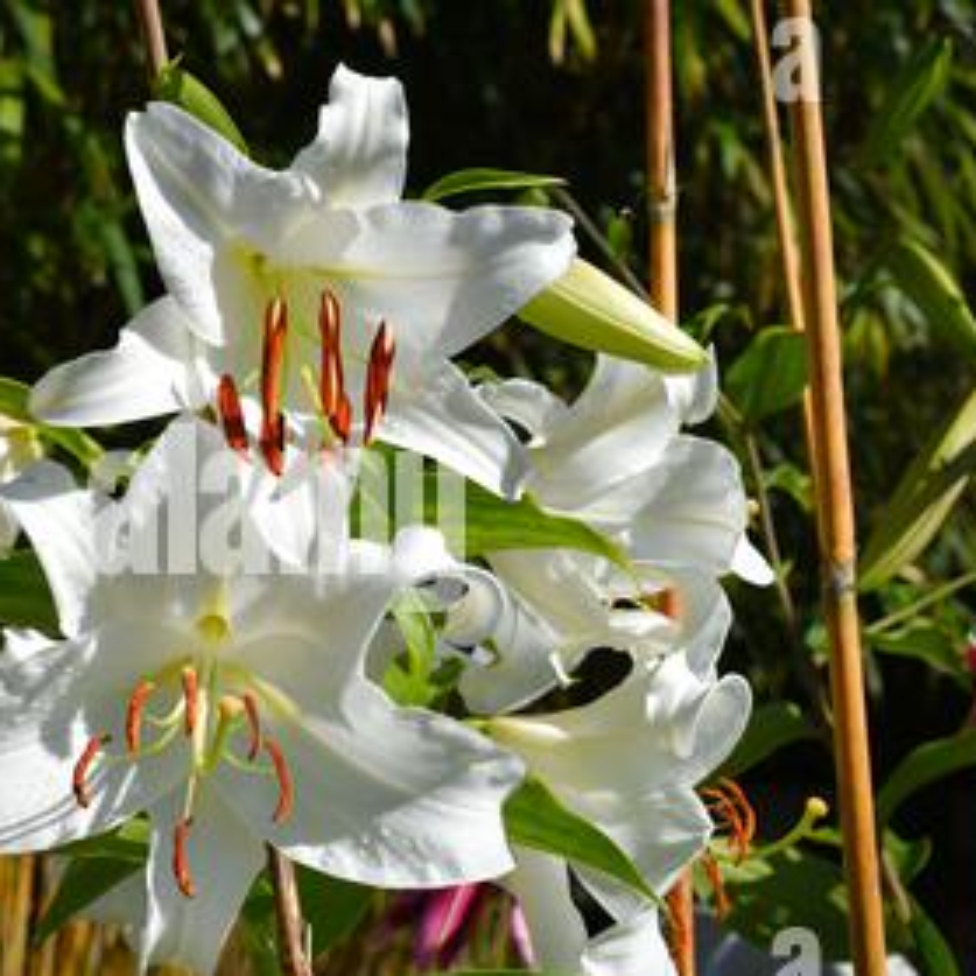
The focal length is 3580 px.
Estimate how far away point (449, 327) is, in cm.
112.8
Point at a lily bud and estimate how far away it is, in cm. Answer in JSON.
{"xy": [610, 323], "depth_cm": 115.6}
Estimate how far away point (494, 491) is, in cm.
113.6
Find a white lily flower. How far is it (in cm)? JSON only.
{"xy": [197, 725], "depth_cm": 110.0}
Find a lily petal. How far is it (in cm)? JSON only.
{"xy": [211, 883], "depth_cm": 115.0}
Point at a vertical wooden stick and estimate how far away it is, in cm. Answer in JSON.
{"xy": [295, 953], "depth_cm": 114.4}
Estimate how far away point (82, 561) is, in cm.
110.2
